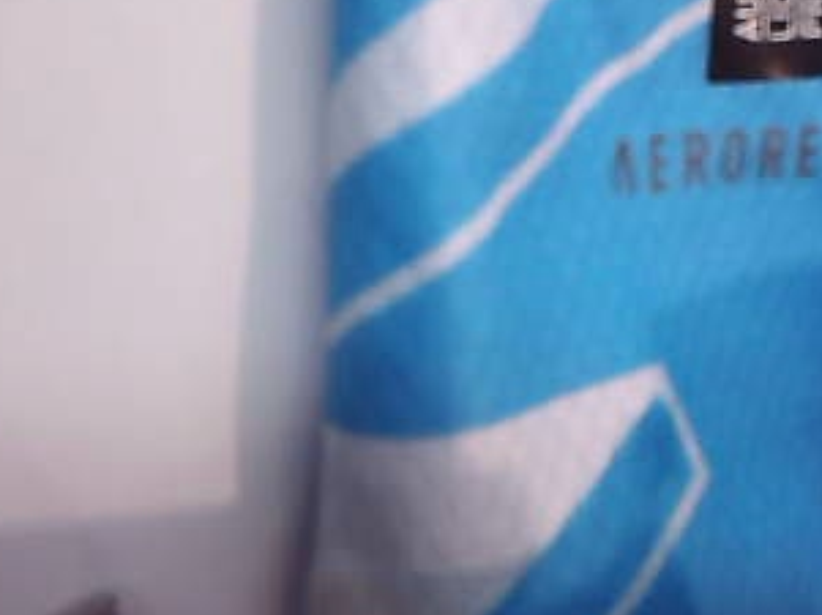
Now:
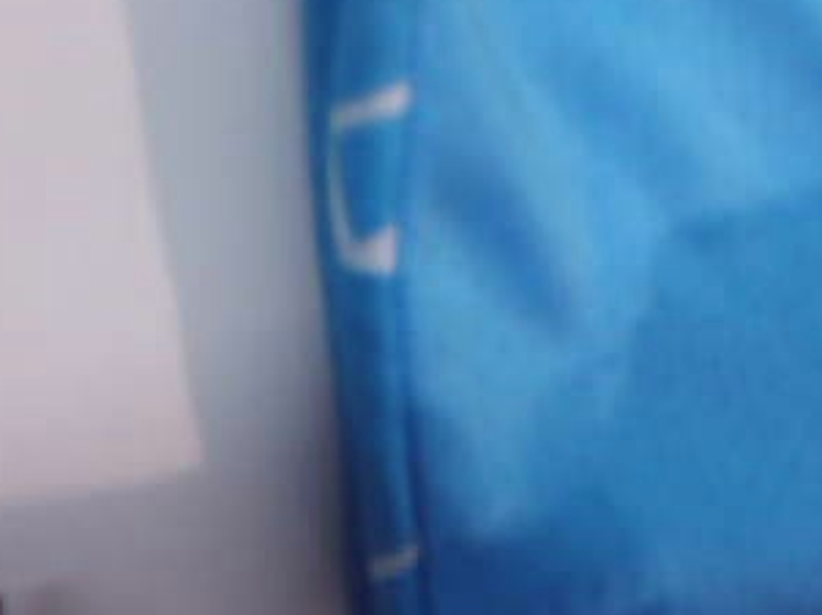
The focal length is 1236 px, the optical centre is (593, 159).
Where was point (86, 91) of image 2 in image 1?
out of view
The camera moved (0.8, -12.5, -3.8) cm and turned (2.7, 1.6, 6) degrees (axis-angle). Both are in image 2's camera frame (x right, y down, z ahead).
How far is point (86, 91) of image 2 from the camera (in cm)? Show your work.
Same point in image 1: out of view, so can't triangulate
Estimated depth ≈ 11.3 cm
